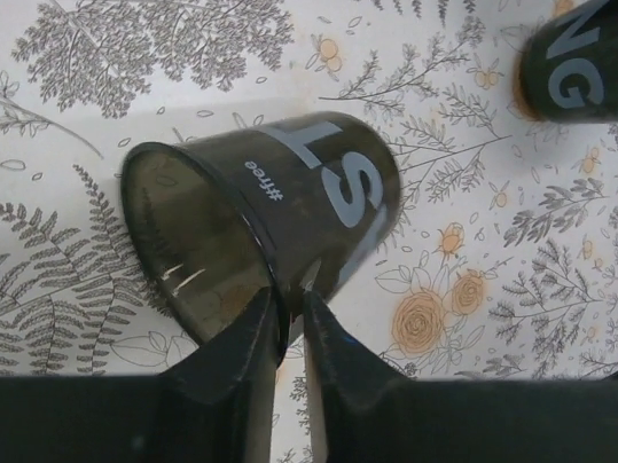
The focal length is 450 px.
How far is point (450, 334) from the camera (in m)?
0.28
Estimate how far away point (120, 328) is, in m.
0.20
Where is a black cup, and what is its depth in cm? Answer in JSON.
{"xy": [281, 205], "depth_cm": 13.3}
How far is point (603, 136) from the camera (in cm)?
32.6
